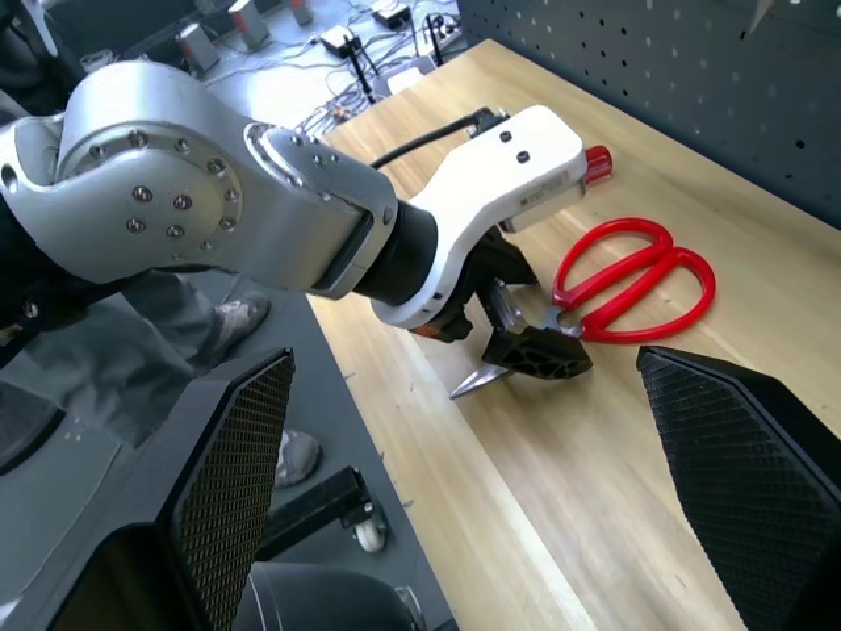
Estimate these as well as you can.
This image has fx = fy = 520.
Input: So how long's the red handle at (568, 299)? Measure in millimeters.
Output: close to 75mm
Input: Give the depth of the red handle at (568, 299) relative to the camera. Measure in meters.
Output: It's 0.313m away.
